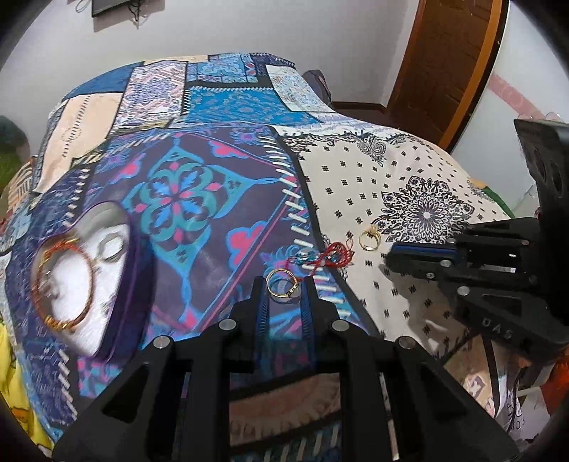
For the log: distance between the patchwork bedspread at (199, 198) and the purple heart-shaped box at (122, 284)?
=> 3.3 in.
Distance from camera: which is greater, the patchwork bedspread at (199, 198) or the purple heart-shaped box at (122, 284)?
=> The patchwork bedspread.
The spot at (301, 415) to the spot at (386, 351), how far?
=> 2.6 in.
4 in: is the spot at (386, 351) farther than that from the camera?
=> No.
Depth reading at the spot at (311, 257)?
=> 6.2 in.
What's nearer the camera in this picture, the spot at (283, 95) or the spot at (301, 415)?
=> The spot at (301, 415).
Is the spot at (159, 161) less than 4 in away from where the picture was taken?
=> No.
